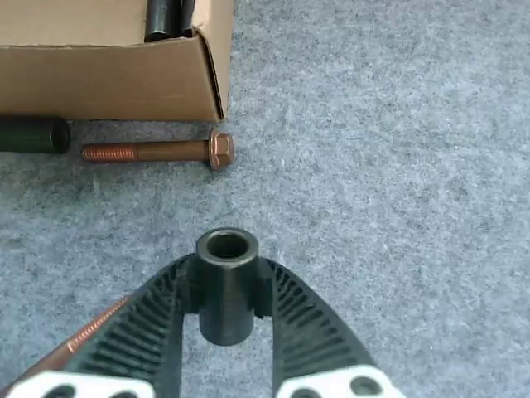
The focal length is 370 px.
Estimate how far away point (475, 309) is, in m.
0.165
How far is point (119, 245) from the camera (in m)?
0.184
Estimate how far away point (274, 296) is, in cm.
10.6
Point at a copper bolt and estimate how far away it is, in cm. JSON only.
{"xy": [216, 149], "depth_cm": 17.6}
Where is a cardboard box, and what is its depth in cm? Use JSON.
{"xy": [76, 60], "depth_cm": 14.1}
